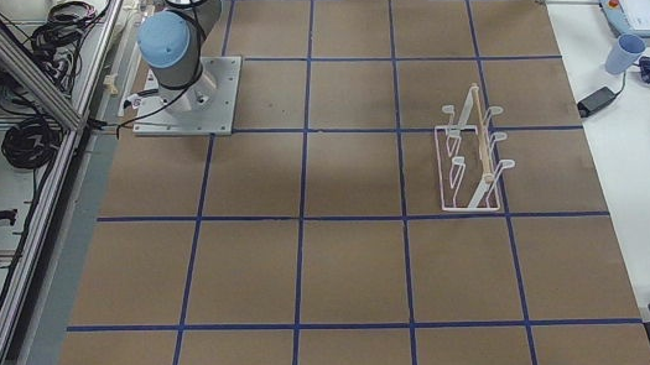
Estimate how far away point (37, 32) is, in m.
2.212
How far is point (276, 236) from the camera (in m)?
1.041
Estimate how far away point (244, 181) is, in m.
1.116
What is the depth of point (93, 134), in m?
2.112
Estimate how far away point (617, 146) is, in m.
1.240
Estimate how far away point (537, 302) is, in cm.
96.3
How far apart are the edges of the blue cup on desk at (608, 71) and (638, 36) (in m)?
0.127
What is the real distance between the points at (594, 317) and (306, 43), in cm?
99.5
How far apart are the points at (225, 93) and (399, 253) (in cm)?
61.9
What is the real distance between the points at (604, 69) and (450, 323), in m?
0.916
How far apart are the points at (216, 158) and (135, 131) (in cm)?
23.3
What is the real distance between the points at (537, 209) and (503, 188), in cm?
9.0
